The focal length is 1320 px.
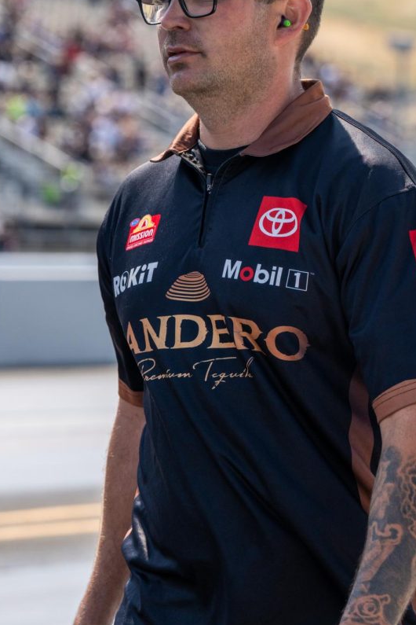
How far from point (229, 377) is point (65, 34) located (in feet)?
96.9

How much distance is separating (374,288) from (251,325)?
0.25 meters

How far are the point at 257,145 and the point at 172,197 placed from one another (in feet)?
0.80

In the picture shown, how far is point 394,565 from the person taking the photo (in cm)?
222

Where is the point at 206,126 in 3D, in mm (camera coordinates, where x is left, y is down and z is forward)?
(3, -385, 2722)

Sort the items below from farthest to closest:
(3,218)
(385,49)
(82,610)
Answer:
1. (385,49)
2. (3,218)
3. (82,610)

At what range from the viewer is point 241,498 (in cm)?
248

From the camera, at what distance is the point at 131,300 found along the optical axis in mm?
2698

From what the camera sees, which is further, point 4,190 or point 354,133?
point 4,190

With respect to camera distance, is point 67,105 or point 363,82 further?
point 363,82

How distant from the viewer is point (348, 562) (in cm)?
245

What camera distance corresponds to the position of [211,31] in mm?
2612

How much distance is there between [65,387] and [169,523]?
1041cm

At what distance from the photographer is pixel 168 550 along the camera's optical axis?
260 cm

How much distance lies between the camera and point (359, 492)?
8.10ft

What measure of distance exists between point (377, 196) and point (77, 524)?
565cm

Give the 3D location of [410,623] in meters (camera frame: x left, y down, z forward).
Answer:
(-0.37, 0.57, 2.44)

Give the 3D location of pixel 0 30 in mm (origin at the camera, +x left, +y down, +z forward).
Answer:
(4436, -6015, 27915)

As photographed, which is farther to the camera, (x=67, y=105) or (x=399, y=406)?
(x=67, y=105)

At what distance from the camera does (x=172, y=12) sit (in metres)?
2.65

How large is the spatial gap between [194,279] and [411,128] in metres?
39.9

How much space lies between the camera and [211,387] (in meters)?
2.49

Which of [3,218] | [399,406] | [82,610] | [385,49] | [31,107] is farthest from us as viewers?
[385,49]
